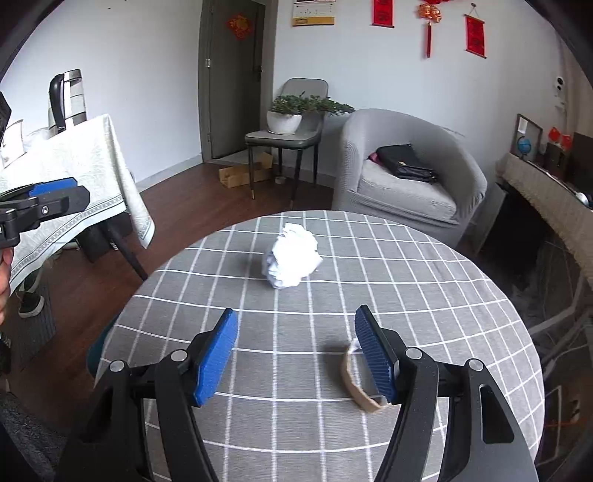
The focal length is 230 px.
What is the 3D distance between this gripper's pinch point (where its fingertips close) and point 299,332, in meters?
0.065

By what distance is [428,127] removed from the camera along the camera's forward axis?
1040 millimetres

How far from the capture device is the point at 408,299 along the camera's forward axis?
0.217m

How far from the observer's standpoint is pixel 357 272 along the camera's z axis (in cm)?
24.6

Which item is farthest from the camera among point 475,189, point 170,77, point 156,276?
point 170,77

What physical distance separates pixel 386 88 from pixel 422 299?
4.722 ft

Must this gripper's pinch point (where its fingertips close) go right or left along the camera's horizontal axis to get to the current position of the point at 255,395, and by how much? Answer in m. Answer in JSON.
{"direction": "left", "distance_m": 0.031}

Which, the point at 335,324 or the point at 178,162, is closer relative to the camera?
the point at 335,324

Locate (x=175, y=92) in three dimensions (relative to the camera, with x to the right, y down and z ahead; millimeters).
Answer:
(-1077, -1407, 1466)

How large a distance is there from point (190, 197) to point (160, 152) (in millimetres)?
705

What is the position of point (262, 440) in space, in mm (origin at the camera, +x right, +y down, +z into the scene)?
(-22, 127, 112)

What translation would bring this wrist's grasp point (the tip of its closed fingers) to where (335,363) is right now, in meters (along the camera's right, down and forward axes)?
(0.030, 0.053, 0.033)

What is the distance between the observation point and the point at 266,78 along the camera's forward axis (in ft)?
6.928

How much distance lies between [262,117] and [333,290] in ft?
9.262

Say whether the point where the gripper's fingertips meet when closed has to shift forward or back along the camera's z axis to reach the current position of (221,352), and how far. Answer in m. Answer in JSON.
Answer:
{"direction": "back", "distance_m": 0.047}

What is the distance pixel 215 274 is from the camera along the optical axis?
0.230 m

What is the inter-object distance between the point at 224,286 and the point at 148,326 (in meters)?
0.088

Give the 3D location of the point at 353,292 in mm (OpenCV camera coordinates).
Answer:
(58, 43, 222)

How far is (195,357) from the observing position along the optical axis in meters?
0.069

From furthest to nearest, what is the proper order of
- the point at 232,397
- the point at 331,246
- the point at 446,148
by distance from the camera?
1. the point at 446,148
2. the point at 331,246
3. the point at 232,397

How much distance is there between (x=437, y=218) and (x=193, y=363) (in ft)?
3.424

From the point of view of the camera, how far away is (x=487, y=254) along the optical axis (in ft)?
3.512

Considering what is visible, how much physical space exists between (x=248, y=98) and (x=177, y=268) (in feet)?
8.684

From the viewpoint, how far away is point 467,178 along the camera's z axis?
756 mm

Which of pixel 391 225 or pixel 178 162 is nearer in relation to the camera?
pixel 391 225

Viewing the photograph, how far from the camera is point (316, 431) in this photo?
0.391ft

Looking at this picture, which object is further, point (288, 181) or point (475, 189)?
point (288, 181)
